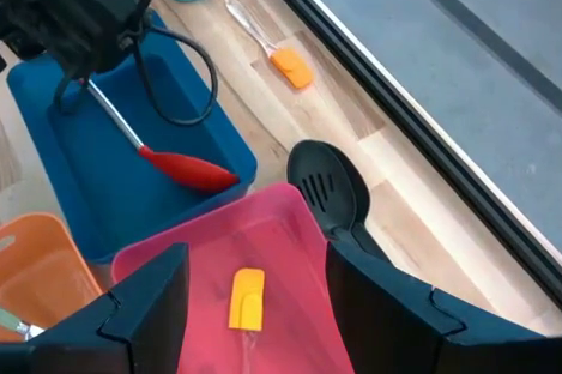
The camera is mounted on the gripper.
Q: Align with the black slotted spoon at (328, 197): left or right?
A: Right.
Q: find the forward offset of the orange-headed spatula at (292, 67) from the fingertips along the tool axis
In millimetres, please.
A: 417 mm.
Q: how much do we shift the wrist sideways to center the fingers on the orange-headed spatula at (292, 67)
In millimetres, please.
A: 70 mm right.
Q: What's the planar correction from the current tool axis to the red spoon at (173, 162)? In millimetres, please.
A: 70 mm left and 61 mm down.
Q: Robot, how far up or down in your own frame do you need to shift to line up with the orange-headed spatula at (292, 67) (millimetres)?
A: 32 mm up.
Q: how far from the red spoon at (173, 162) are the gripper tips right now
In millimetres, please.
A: 323 mm.
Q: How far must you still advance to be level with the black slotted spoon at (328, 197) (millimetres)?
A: 292 mm.
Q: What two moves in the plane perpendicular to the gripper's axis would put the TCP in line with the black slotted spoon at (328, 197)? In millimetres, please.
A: 96 mm right and 94 mm down.
